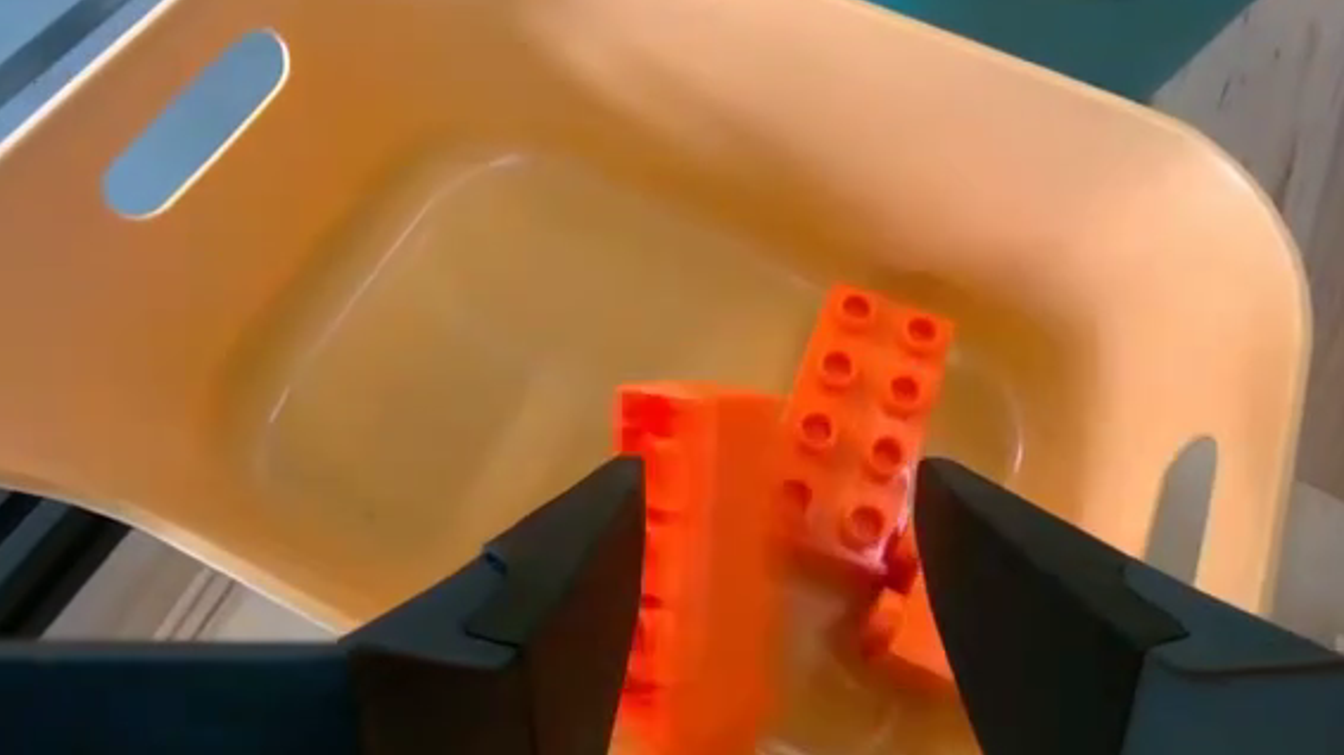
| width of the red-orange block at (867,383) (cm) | 3.0 |
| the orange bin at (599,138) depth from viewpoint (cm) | 20.4 |
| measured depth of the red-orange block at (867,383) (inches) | 6.8 |
